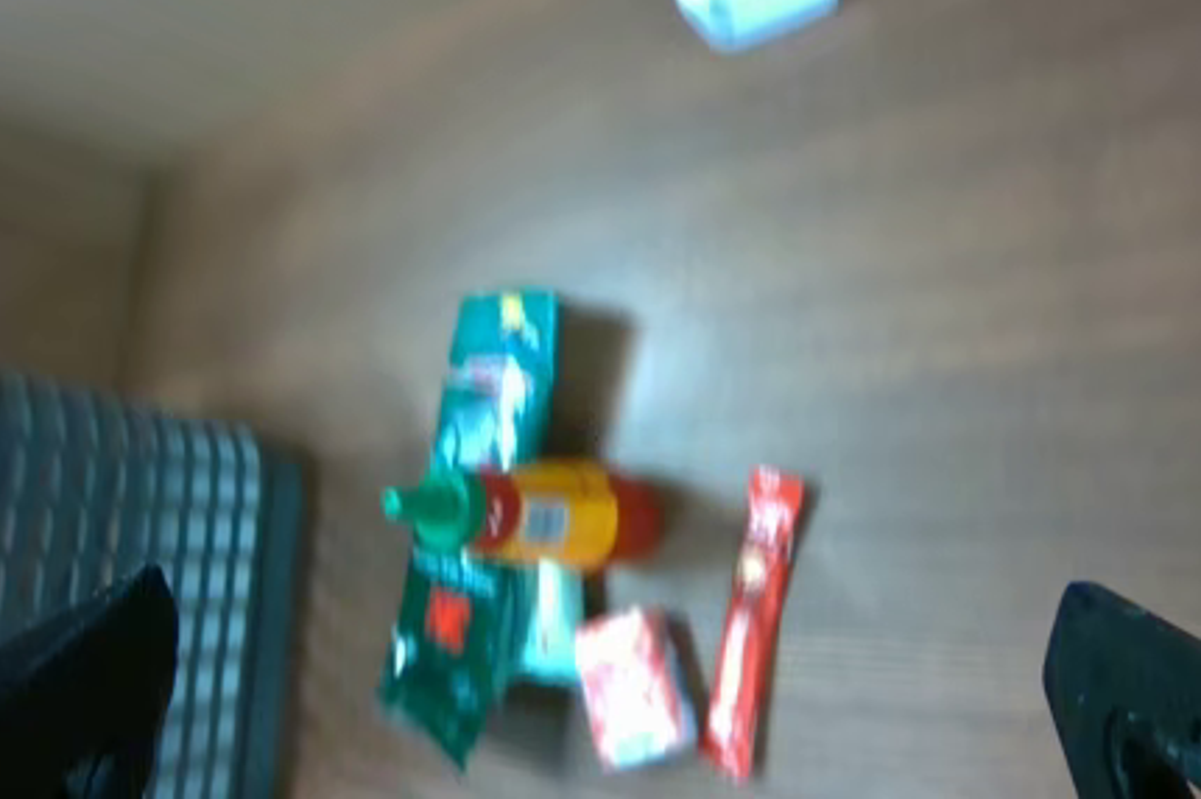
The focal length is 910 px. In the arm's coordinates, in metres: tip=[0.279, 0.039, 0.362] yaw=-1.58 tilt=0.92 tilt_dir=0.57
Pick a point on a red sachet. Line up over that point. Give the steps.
Red sachet: at (761, 585)
Going straight down, the gripper lands at: (1131, 591)
Error right in the image ≈ -0.175 m
Error up in the image ≈ 0.001 m
Image right, in the arm's axes = (cos(yaw), sin(yaw)) = (cos(-1.58), sin(-1.58)) = (-0.009, -1.000)
Image up, in the arm's axes = (-sin(yaw), cos(yaw)) = (1.000, -0.009)
Move = error right · image right + error up · image up = -0.175 · (-0.009, -1.000) + 0.001 · (1.000, -0.009) = (0.003, 0.175) m
Goal = tip + move = (0.279, 0.039) + (0.003, 0.175) = (0.282, 0.214) m
Length of the move = √(0.003² + 0.175²) = 0.175 m
Lined up to begin with (within 0.02 m)? 0.175 ≥ 0.02, so no
